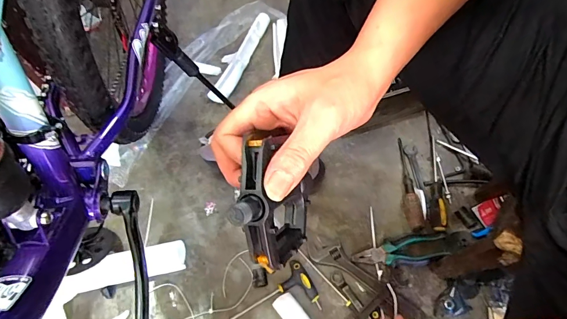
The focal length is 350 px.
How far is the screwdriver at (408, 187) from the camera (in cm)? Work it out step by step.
Edge pixels: (397, 139), (420, 230)
Physical span across the view ≈ 20.2 cm
Span in pixels = √((420 - 397)² + (230 - 139)²) = 94 px
Distance from the camera = focal length × physical span / span in pixels = 350 × 20.2 / 94 = 75.2 cm
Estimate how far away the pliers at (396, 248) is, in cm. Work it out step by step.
Edge pixels: (352, 258), (449, 252)
Physical span across the view ≈ 19.0 cm
Span in pixels = √((449 - 352)² + (258 - 252)²) = 97 px
Distance from the camera = focal length × physical span / span in pixels = 350 × 19.0 / 97 = 68.6 cm
